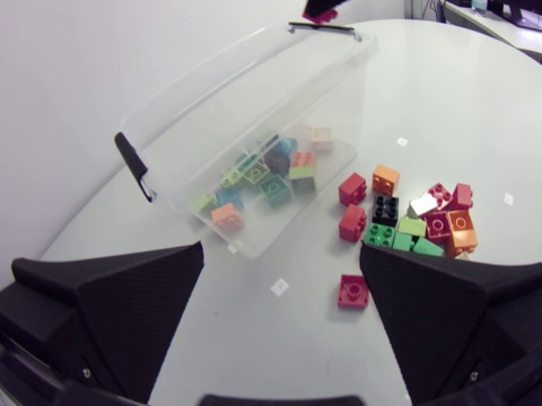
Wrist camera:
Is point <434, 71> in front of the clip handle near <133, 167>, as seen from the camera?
no
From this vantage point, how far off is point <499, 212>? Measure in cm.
About 24.3 centimetres.
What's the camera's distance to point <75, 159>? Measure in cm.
It's about 44.3 centimetres away.
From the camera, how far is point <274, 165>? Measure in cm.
Somewhere near 22.9 centimetres.
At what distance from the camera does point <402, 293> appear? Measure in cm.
Its depth is about 7.1 centimetres.
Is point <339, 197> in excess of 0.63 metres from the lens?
no
